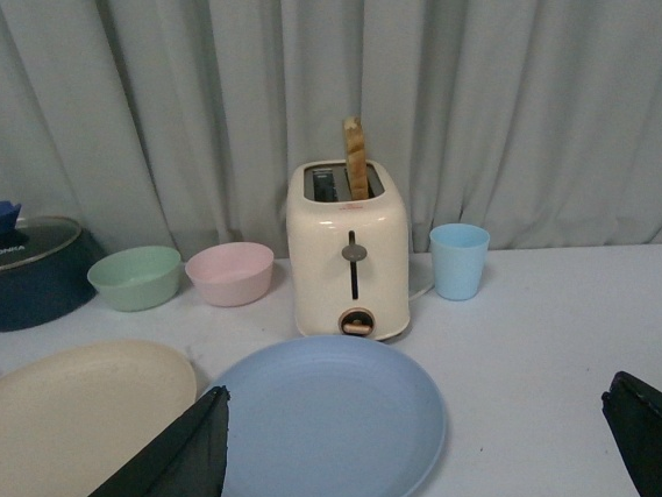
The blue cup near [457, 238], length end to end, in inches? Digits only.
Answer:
4.1
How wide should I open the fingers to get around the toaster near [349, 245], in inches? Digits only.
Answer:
4.9
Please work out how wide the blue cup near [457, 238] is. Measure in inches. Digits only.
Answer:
2.5
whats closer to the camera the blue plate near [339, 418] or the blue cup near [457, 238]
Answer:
blue plate
